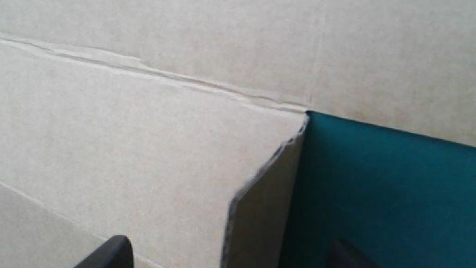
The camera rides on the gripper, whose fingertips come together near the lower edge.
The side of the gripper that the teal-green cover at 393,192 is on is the right.
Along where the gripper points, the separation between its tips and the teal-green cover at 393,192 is 0.025 meters.
